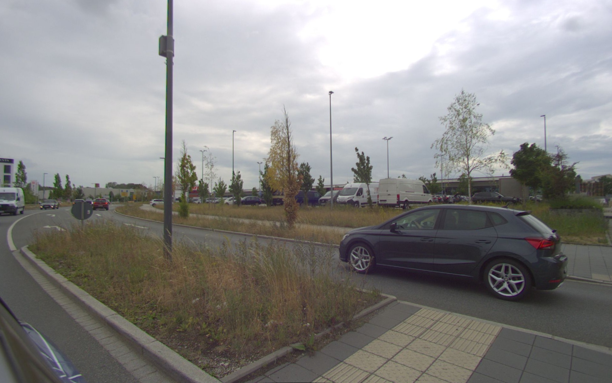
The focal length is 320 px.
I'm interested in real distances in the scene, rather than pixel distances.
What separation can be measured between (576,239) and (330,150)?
82.4 ft

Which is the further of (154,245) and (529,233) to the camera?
(154,245)

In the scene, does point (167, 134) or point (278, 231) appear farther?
point (278, 231)

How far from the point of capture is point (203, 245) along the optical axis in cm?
1054

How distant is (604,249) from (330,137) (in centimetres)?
2557

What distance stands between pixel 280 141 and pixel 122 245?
17294mm

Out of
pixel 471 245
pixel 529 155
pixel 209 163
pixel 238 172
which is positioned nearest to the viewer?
pixel 471 245

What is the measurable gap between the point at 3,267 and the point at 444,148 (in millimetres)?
16607

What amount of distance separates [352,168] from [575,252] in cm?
2043

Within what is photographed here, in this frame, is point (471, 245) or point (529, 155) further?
point (529, 155)

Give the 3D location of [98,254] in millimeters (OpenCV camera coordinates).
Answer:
(-4687, 1430, 7335)

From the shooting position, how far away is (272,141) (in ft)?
78.3

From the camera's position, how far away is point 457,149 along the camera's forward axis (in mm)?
16262

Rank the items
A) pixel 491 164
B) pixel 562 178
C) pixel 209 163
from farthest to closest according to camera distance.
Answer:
pixel 209 163, pixel 562 178, pixel 491 164

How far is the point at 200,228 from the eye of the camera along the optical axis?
17.1 meters

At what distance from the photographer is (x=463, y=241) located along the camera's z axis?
5.17 meters

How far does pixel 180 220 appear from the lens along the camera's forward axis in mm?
19208

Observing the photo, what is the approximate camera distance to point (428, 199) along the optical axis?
92.7ft

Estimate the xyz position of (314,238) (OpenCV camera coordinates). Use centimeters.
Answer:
(48, 174, 1187)

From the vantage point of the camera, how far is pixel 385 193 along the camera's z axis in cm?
2538

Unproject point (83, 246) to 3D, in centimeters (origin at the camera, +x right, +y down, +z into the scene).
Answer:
(-548, 138, 801)

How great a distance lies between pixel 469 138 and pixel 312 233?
9.30 metres

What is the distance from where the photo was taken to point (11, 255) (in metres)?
8.26
